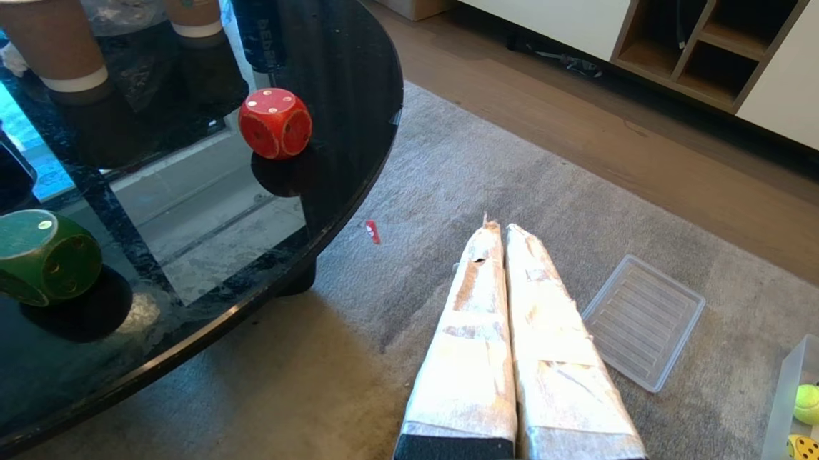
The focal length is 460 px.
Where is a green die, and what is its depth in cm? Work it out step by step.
Location: (44, 256)
Edges: (51, 211), (51, 304)
Span in pixels = 304 - 211 = 93 px
Real span ≈ 6.2 cm
Distance = focal length · real span / span in pixels = 460 · 6.2 / 93 = 30.7 cm
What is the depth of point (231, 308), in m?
0.335
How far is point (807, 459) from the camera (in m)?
0.709
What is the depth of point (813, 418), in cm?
76.5
